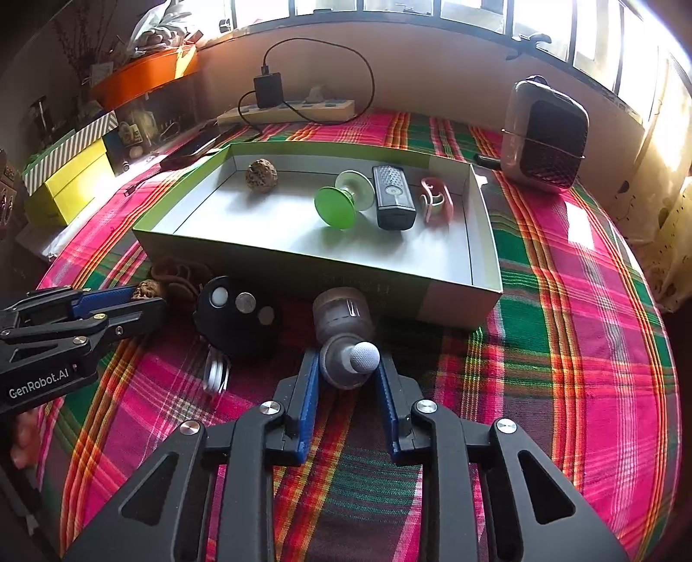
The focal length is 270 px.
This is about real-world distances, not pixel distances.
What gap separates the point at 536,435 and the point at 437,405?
0.082 m

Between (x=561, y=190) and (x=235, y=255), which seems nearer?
(x=235, y=255)

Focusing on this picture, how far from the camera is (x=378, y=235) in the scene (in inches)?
7.25

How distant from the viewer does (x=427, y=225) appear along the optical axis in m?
0.192

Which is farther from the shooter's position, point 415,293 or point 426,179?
point 426,179

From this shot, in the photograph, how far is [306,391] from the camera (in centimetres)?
8.8

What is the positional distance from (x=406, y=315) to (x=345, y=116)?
1.211ft

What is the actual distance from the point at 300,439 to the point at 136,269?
0.662 feet

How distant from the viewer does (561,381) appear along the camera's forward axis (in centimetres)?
11.2

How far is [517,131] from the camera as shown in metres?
0.207

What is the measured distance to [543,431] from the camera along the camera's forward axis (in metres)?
0.097

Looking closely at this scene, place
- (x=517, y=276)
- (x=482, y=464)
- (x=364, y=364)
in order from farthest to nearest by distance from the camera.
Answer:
1. (x=517, y=276)
2. (x=364, y=364)
3. (x=482, y=464)

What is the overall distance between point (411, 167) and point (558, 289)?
6.30 inches

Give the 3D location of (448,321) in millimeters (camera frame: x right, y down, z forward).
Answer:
(56, 17, 135)

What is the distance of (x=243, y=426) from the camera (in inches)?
2.62

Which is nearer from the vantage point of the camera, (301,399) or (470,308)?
(301,399)

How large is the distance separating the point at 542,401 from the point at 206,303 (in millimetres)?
187

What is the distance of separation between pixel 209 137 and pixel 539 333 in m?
0.482

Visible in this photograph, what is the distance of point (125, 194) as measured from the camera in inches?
9.54

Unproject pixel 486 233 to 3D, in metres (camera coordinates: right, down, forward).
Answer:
(0.087, -0.035, 0.144)

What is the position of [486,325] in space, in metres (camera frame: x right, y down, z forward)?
(0.083, 0.021, 0.139)

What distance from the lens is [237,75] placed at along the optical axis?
1.353ft

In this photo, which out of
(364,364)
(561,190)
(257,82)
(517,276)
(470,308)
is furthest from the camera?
(257,82)
